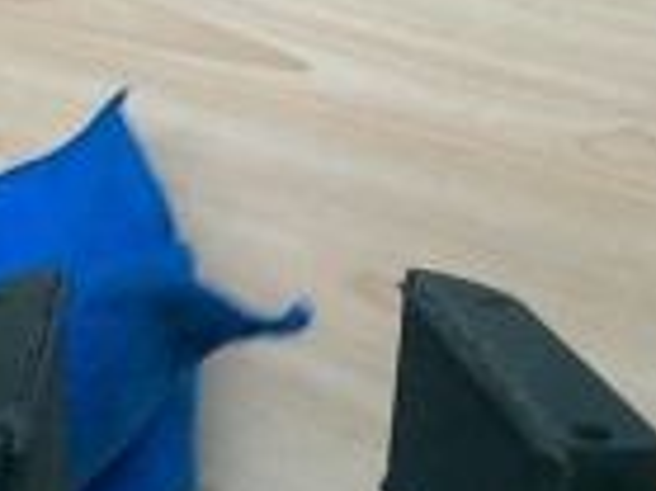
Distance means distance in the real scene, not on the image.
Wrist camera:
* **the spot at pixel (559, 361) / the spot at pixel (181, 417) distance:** 10.4 cm
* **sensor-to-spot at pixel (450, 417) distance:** 9.3 cm
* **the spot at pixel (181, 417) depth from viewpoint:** 18.1 cm
